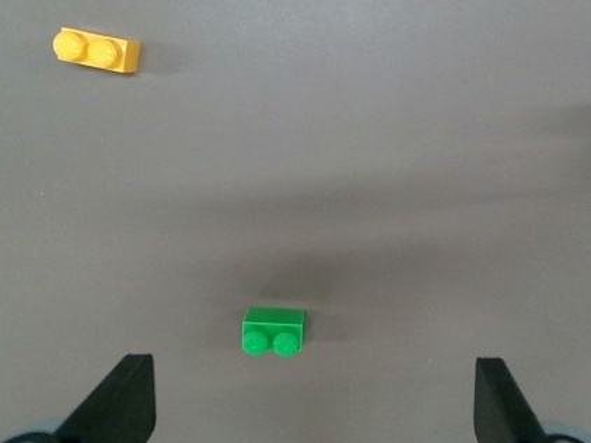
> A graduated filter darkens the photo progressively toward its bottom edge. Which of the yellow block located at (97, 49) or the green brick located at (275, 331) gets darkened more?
the green brick
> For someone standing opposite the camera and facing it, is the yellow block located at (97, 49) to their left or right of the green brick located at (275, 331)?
right
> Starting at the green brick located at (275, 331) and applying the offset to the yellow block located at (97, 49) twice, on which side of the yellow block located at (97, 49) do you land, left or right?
left
